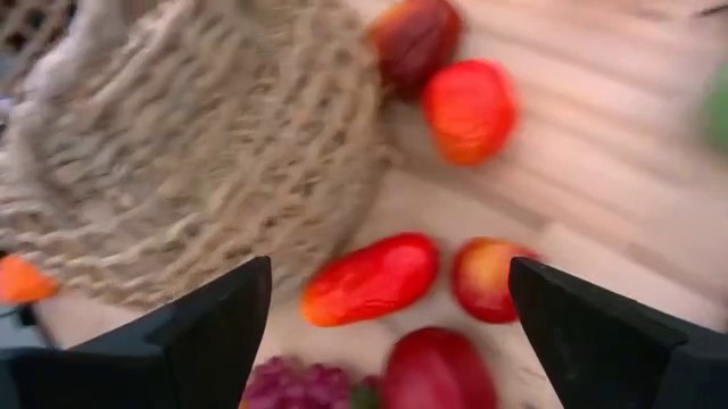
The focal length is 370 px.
In normalised coordinates running from -1 at the right edge to +1 at the left edge, is the red apple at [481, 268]'s horizontal coordinate negative or positive?
=> Negative
If you stood in front of the camera, facing it, which way, right or left, would you turn your head to look straight at the red apple?
=> Left
